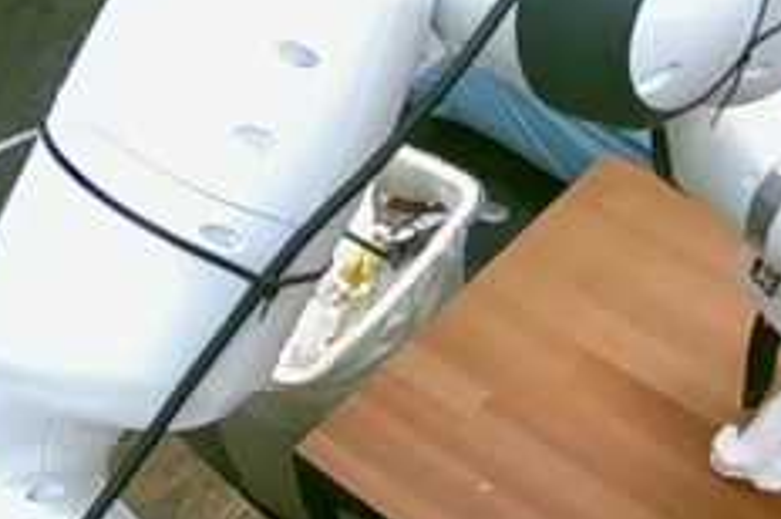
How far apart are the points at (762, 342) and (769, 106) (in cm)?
26.8
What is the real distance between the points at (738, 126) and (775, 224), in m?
0.069
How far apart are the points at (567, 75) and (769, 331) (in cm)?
62.6
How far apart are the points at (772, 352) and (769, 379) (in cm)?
3.2
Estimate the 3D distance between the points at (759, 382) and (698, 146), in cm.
28.7
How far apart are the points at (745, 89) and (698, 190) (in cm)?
22.9
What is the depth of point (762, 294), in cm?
101.6
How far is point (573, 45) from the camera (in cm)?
43.7
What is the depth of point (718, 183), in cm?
83.2
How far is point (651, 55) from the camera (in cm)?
44.0
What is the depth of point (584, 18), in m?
0.431
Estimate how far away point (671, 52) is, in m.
0.442
